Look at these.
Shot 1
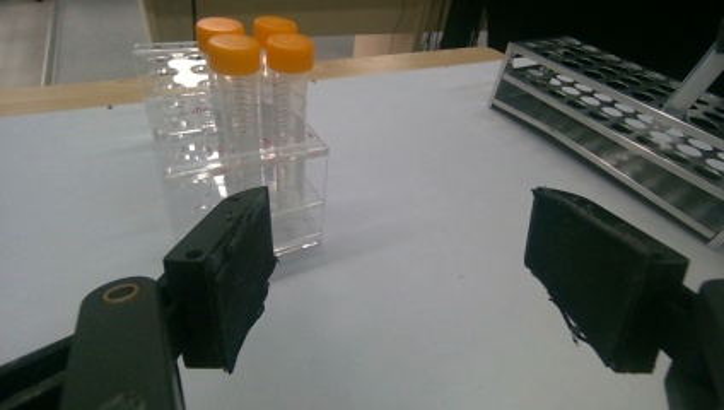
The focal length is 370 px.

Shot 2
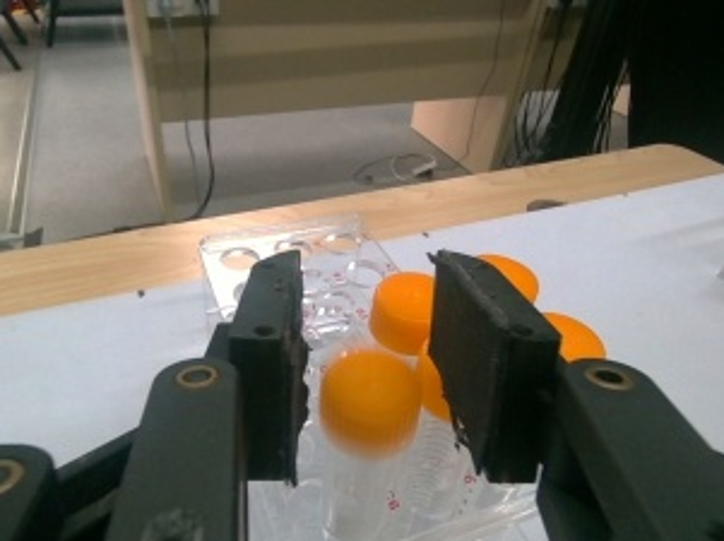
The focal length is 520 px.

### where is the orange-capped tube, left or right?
right

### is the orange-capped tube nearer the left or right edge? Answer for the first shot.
left

